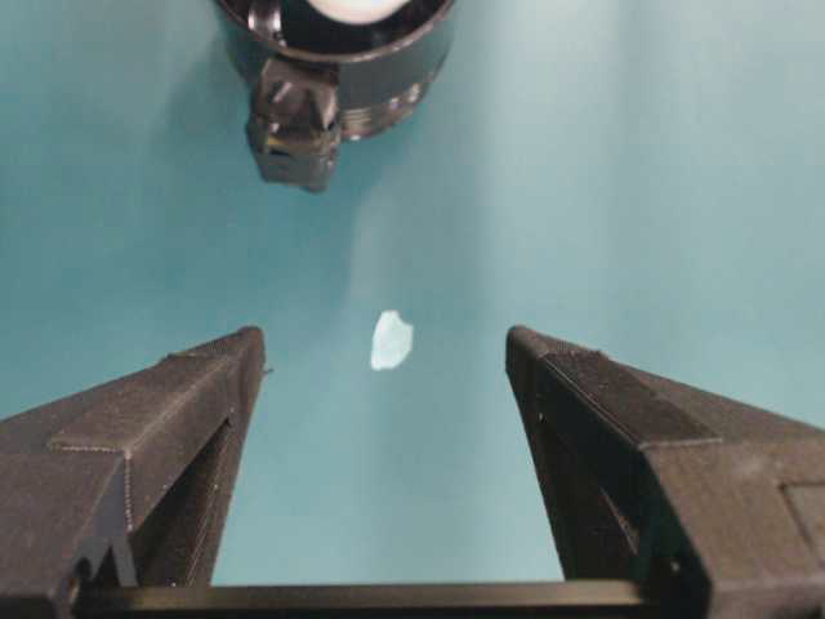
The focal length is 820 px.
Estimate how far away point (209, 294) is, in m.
0.257
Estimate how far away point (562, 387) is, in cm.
13.3
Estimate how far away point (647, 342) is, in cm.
26.2
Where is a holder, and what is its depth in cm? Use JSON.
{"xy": [348, 78], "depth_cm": 21.3}
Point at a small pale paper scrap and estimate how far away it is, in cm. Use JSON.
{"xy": [391, 339], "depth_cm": 25.8}
